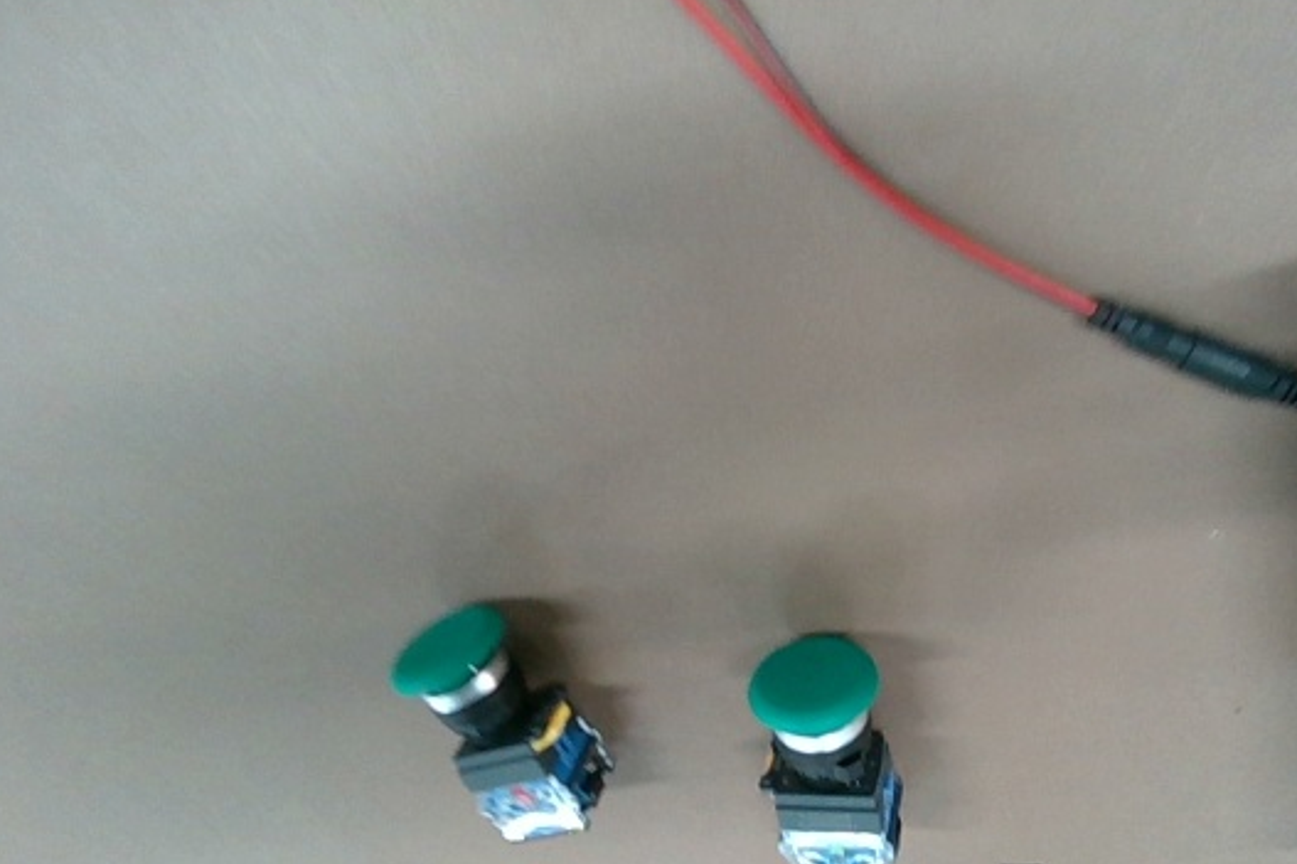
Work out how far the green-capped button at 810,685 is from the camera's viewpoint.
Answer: ~27.4 cm
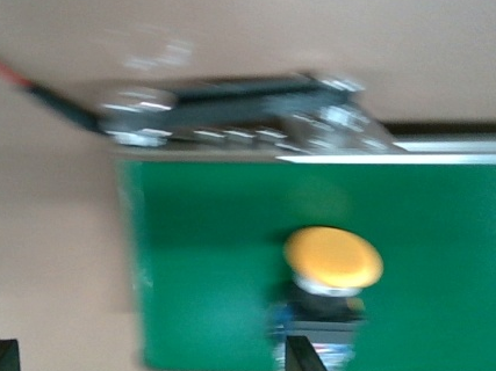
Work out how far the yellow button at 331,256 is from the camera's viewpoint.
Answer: ~22.1 cm
